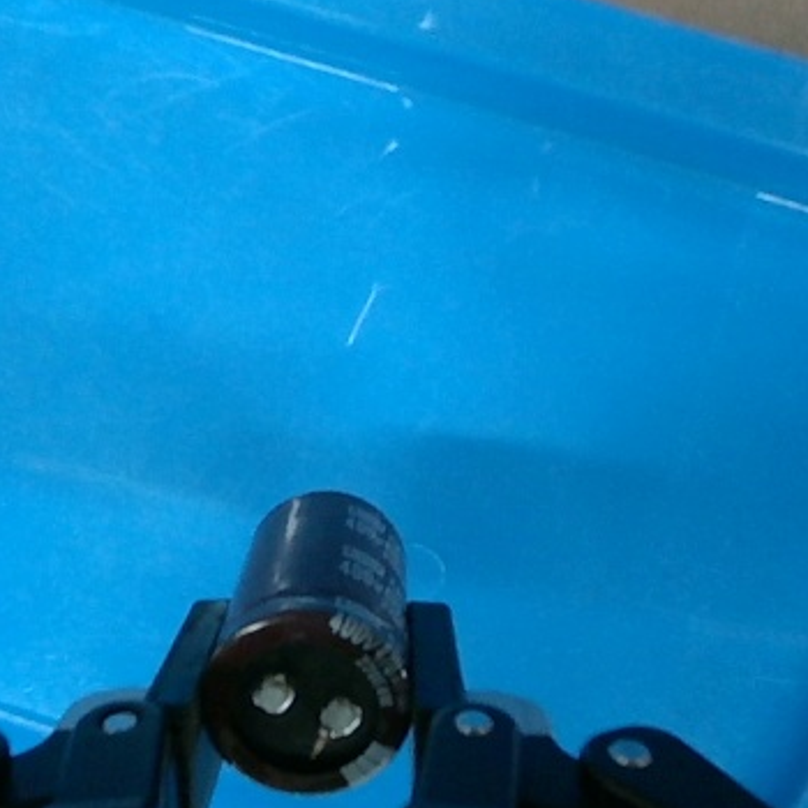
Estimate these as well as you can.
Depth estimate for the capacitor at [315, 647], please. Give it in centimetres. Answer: 12.5 cm
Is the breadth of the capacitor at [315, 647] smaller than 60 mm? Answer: yes
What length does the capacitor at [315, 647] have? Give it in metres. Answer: 0.050 m
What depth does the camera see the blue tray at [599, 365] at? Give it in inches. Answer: 7.7 in
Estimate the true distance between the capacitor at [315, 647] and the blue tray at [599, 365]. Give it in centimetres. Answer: 9.9 cm
